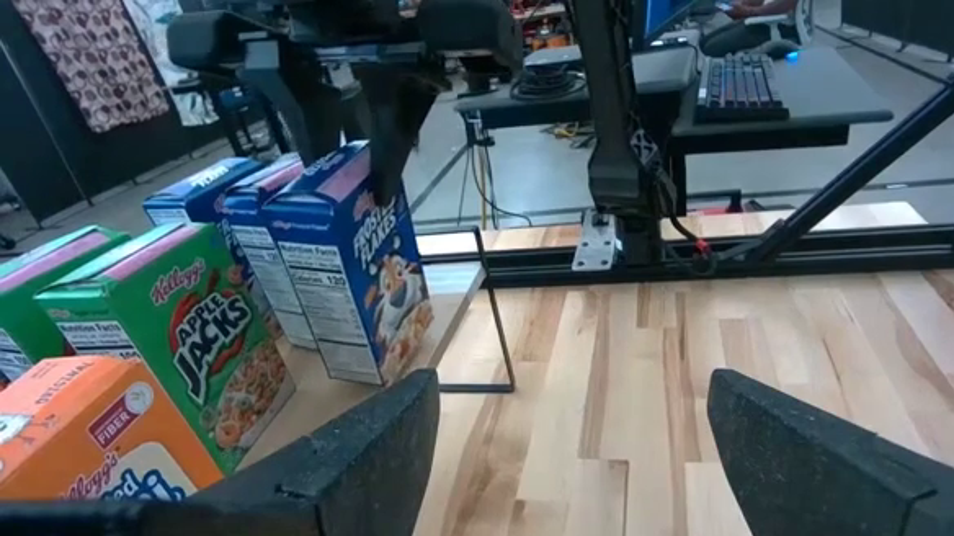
Q: If this photo were cropped to just its right half, would most of the blue cardboard cereal box at (190, 201) survive the crop? Format: JSON
A: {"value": "no"}
Q: Would the orange box at (100, 442) be left of centre in a horizontally flipped copy of this image? Format: JSON
A: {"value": "no"}
Q: Turning the photo upside down by flipping it top to bottom, on which side would the blue cardboard cereal box at (190, 201) appear, right or left? Format: JSON
A: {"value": "left"}
